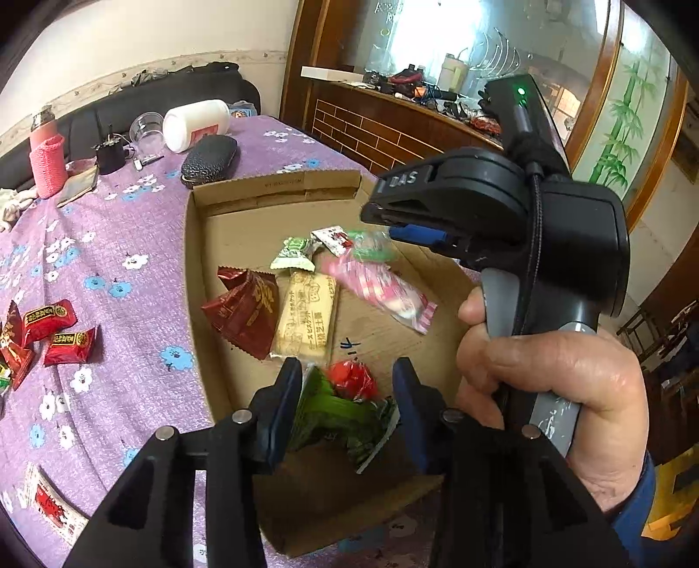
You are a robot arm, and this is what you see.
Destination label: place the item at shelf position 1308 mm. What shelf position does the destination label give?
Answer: The label gives a shelf position of 1308 mm.
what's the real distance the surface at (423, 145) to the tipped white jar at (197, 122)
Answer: about 28.2 inches
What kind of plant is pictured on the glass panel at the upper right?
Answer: Bamboo
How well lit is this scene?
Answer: Brightly lit
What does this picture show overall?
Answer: A hand holds a black gripper over an open cardboard box of wrapped snacks on a purple flowered tablecloth.
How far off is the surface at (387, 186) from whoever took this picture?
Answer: about 4.9 inches
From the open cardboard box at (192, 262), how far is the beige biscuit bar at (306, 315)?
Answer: about 3.8 inches
